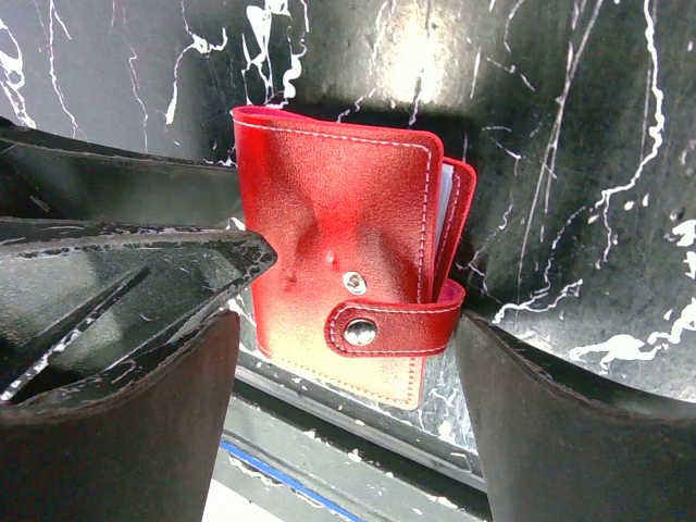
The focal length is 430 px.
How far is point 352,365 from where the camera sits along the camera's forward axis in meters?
0.161

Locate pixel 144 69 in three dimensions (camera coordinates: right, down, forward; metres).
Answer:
(-0.081, -0.076, 0.163)

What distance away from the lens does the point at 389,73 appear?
12.1 centimetres

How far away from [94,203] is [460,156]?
12.4cm

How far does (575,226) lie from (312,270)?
0.272 ft

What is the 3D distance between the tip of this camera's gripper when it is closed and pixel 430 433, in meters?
0.079

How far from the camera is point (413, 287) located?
13.1 centimetres

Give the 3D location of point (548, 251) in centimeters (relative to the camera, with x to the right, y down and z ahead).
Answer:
(5.8, -0.4, 12.5)

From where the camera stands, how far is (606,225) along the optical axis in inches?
4.48

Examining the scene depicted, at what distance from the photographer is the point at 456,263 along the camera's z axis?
0.142m

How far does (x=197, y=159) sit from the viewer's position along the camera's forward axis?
0.174 metres

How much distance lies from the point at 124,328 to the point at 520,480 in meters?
0.110

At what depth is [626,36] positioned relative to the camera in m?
0.093

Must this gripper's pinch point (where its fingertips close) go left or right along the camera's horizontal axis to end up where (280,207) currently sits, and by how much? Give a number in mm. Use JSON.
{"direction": "left", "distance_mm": 22}

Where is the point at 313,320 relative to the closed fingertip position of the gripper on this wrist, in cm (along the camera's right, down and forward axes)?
(-1.3, 0.1, 1.1)

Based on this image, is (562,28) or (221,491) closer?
(562,28)

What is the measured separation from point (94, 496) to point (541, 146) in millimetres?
122

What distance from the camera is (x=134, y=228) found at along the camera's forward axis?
112 millimetres

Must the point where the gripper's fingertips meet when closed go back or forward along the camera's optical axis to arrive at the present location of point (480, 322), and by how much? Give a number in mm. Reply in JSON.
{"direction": "back", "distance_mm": 23}

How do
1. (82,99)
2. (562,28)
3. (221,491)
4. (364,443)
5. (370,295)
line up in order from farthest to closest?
(221,491), (364,443), (82,99), (370,295), (562,28)

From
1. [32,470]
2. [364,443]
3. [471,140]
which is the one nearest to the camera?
[32,470]

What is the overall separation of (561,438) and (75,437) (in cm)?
7.8

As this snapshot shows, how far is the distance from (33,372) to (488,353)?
0.118m

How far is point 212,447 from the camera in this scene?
12.0cm

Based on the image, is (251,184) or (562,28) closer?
(562,28)

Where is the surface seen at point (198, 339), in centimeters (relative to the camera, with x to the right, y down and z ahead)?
(-4.0, 1.9, 11.1)

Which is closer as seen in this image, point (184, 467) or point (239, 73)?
point (184, 467)
